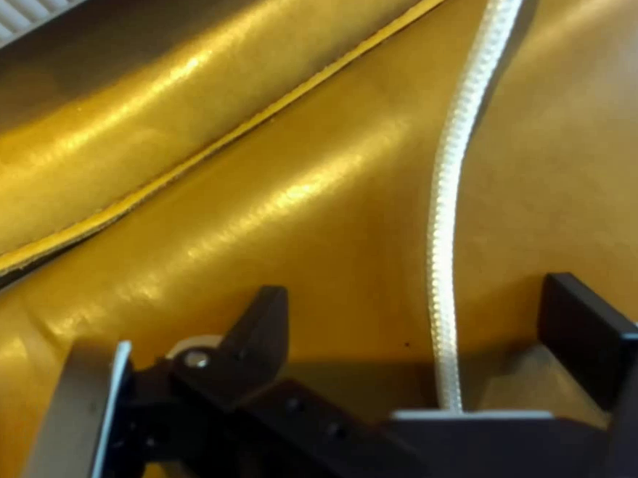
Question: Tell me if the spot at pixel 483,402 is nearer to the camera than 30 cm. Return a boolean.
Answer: true

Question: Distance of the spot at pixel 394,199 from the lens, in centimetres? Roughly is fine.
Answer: The spot at pixel 394,199 sits 17 cm from the camera.

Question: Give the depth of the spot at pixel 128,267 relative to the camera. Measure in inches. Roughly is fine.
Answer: The estimated depth of the spot at pixel 128,267 from the camera is 6 in.

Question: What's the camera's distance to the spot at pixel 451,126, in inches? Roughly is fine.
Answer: The camera sees the spot at pixel 451,126 at a depth of 7 in.

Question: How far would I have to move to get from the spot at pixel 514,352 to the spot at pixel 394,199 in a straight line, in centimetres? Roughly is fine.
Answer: The straight-line distance between the spot at pixel 514,352 and the spot at pixel 394,199 is 6 cm.

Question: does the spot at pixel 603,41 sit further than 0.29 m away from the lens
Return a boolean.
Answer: false

